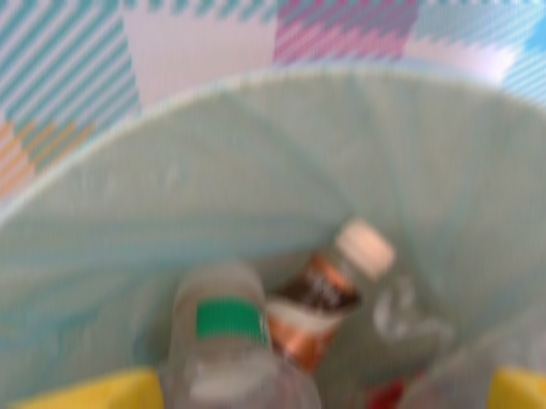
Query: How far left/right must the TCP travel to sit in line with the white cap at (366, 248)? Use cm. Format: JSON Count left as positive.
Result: {"left_cm": -2.2}
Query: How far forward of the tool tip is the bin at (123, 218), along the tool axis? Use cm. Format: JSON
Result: {"value_cm": 3.6}
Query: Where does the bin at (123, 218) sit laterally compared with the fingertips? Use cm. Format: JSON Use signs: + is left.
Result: {"left_cm": 5.6}
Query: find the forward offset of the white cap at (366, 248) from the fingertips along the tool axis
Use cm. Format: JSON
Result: {"value_cm": 10.8}
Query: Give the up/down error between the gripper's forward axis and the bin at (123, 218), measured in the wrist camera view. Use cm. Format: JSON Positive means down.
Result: {"down_cm": -2.9}
